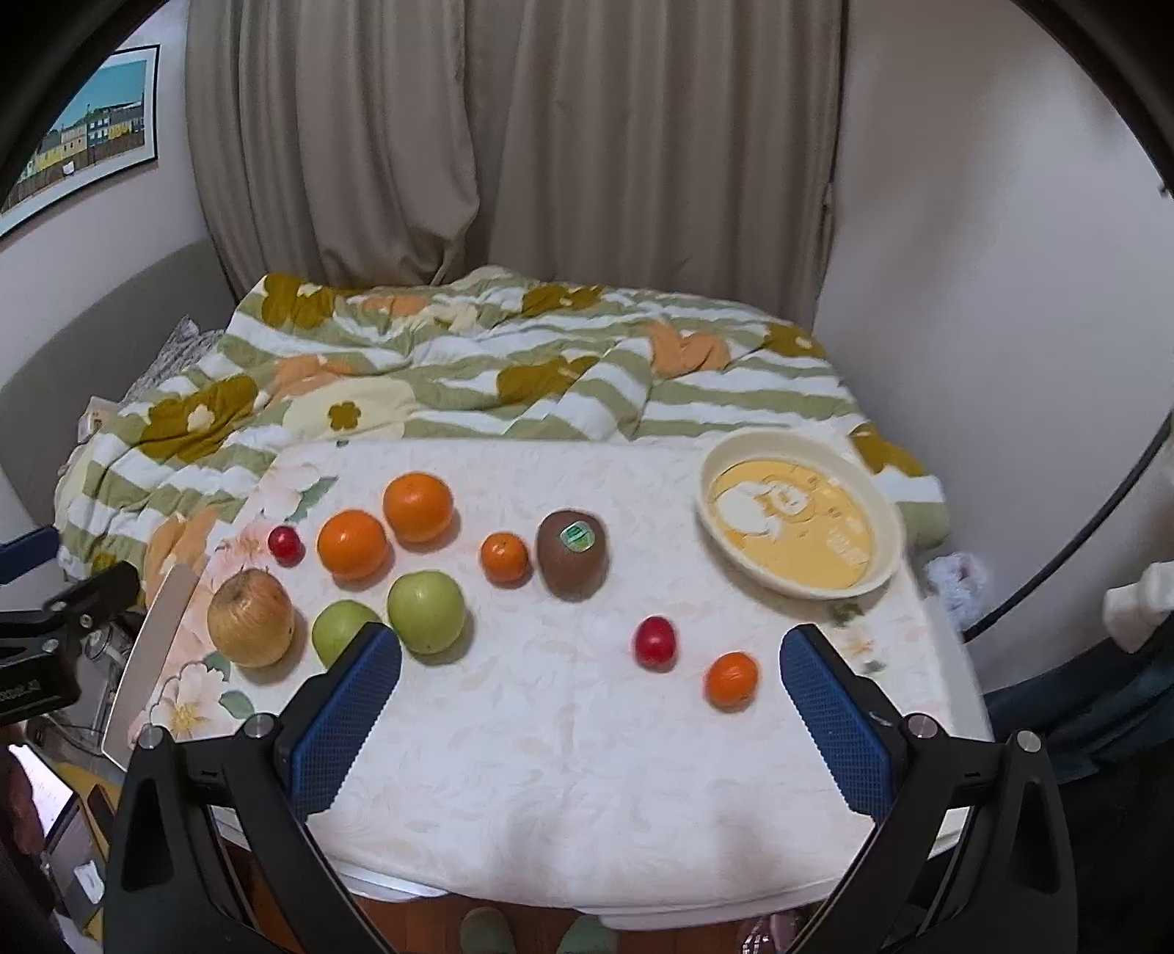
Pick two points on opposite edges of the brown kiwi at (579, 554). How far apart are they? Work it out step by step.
Physical size ≈ 5.1 cm
Endpoints: (536, 557), (608, 553)
Size in the image = √((608 - 536)² + (557 - 553)²) = 72 px
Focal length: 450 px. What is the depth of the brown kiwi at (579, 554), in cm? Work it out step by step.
Distance = focal length · physical size / size in the image = 450 · 5.1 / 72 = 31.9 cm
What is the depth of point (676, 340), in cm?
94.8
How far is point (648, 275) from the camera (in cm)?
135.1
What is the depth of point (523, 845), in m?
0.20
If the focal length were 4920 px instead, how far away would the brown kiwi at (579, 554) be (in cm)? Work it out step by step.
Distance = focal length · physical size / size in the image = 4920 · 5.1 / 72 = 348.5 cm
